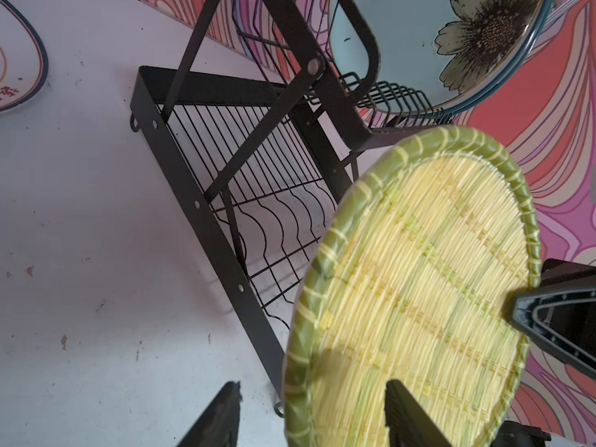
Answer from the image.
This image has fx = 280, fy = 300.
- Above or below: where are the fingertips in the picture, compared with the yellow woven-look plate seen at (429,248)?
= below
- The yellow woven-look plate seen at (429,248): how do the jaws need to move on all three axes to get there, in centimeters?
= 5.7 right; 2.6 up; 5.4 forward
